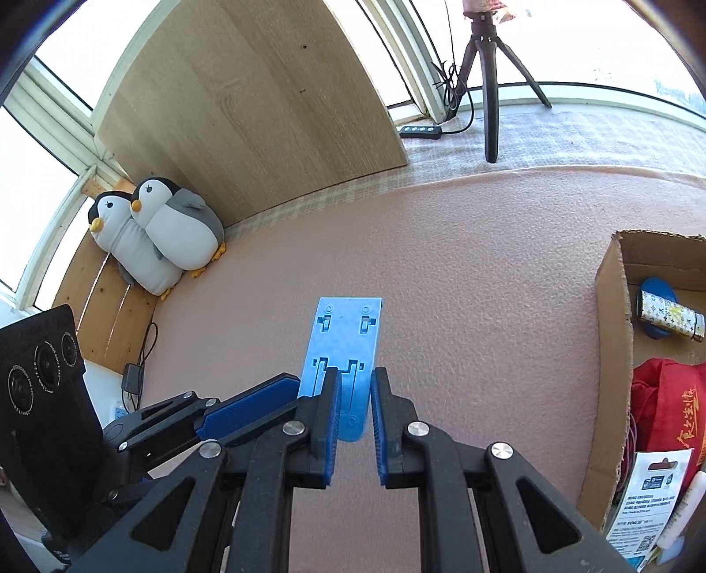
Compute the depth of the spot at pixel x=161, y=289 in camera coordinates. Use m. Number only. 0.517
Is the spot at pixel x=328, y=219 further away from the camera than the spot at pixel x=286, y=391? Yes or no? yes
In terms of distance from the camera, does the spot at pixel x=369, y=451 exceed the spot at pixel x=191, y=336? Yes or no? no
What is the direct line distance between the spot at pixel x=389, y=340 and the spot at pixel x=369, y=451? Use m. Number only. 0.099
